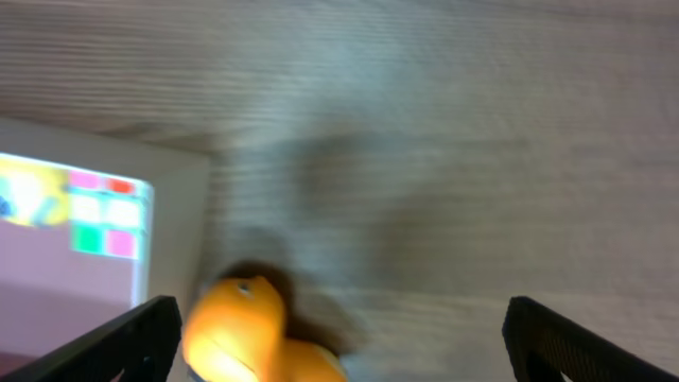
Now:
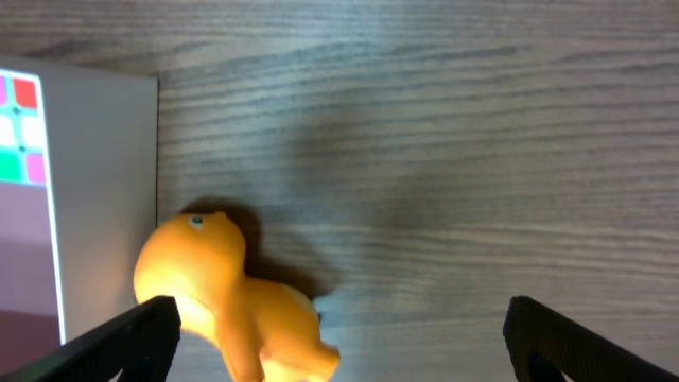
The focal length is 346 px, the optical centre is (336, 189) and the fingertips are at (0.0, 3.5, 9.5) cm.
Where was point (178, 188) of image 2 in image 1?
[223, 251]
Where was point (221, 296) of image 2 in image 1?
[263, 358]
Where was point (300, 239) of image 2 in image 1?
[330, 301]
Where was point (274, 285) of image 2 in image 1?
[307, 345]
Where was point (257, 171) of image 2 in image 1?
[292, 238]
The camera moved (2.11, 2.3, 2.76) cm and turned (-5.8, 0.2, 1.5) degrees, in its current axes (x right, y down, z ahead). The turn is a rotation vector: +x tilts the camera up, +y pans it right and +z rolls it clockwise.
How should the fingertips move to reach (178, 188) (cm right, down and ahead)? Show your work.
In image 1: (223, 251)
Lens distortion: small
Corrected for the turn = (223, 251) rotated by (5.8, -0.2, -1.5) degrees = (224, 218)
Shift in x = 224 − 178 = 46 px
Pixels from centre = 224 − 336 = -112 px
Depth = (focal length × move right − pixels from centre × move ahead) / shift = (346 × 2.11 − (-112) × 2.76) / 46 = (730.06 − (-309.12)) / 46 = 1039.18 / 46 = 22.6 cm
Right of the camera = (x − centre x) × depth / focal length = (178 − 336) × 22.6 / 346 = -10.3 cm
Down from the camera = (y − centre y) × depth / focal length = (188 − 189) × 22.6 / 346 = -0.1 cm
From the fingertips = (right, down, depth) − fingertips = (-10.3, -0.1, 22.6) − (0.0, 3.5, 9.5) = (-10.3, -3.6, 13.1) cm
Between the fingers? no
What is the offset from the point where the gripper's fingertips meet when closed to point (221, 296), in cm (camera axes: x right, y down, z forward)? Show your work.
In image 1: (263, 358)
Lens distortion: small
Corrected for the turn = (263, 358) rotated by (5.8, -0.2, -1.5) degrees = (269, 318)
Shift in x = 269 − 221 = 48 px
Pixels from centre = 269 − 336 = -67 px
Depth = (focal length × move right − pixels from centre × move ahead) / shift = (346 × 2.11 − (-67) × 2.76) / 48 = (730.06 − (-184.92)) / 48 = 914.98 / 48 = 19.1 cm
Right of the camera = (x − centre x) × depth / focal length = (221 − 336) × 19.1 / 346 = -6.3 cm
Down from the camera = (y − centre y) × depth / focal length = (296 − 189) × 19.1 / 346 = 5.9 cm
From the fingertips = (right, down, depth) − fingertips = (-6.3, 5.9, 19.1) − (0.0, 3.5, 9.5) = (-6.3, 2.4, 9.6) cm
Between the fingers? no
